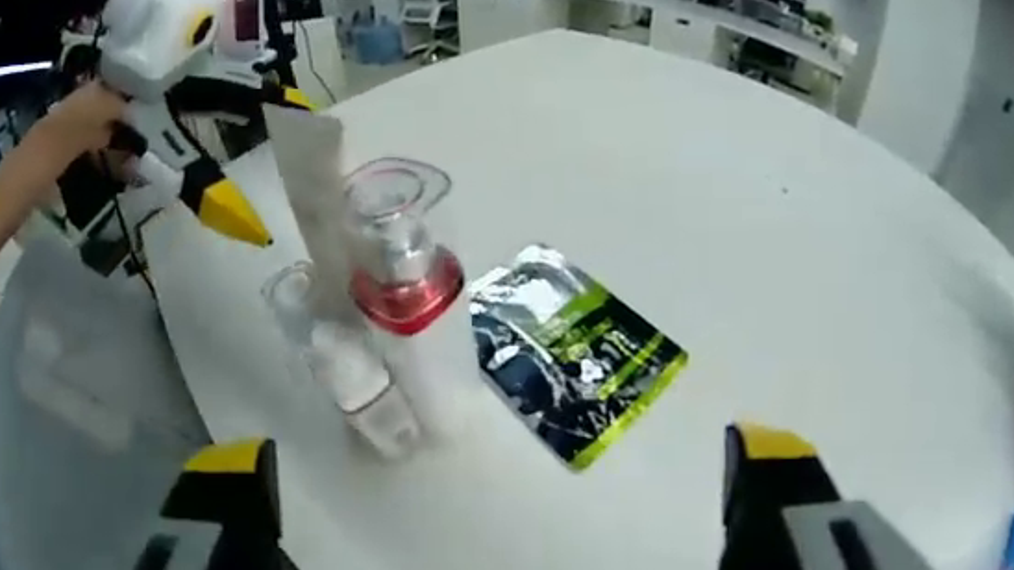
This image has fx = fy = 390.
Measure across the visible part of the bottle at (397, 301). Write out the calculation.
True size ≈ 4.2 cm
Opposite edges: (357, 308), (465, 291)
Size in pixels = sqrt((465 - 357)^2 + (308 - 291)^2) = 109 px
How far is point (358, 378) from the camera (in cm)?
14.5
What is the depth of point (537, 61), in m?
0.74
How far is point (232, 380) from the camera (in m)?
0.24
